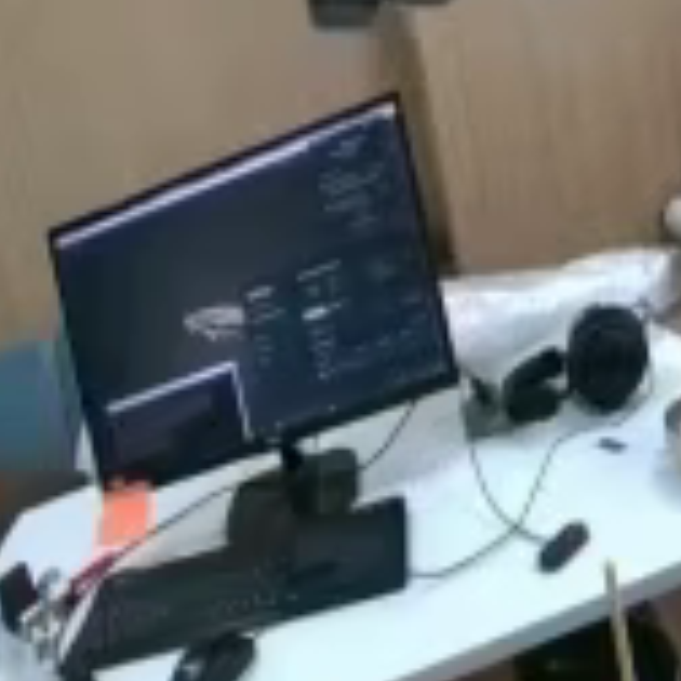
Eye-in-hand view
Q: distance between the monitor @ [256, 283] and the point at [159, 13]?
1798 mm
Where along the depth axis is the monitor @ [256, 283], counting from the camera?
1065 mm
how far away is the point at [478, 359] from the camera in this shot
1147 mm
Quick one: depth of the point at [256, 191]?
1056 mm
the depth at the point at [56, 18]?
2540 mm
